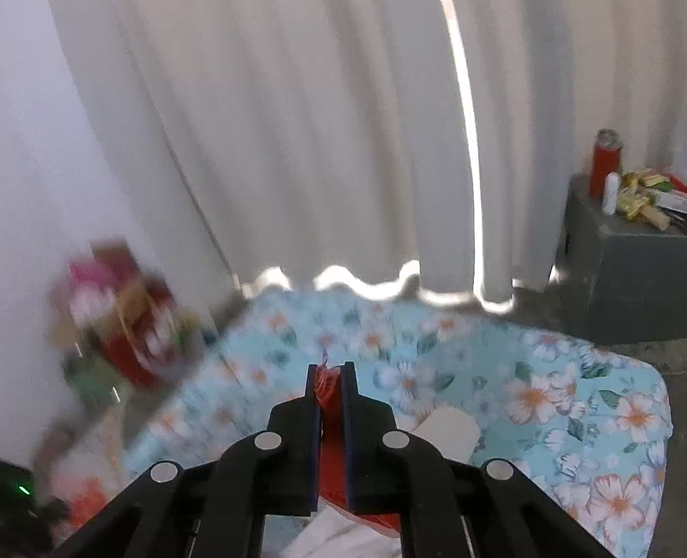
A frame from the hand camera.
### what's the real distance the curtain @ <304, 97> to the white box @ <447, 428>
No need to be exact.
approx. 971 mm

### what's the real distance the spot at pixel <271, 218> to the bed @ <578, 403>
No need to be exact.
approx. 1191 mm

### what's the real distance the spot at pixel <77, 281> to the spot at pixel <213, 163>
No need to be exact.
approx. 721 mm

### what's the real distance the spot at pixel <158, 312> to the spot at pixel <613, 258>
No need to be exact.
approx. 1498 mm

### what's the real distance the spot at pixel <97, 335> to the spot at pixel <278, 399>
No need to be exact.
approx. 1067 mm

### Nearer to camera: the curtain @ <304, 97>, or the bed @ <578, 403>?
the bed

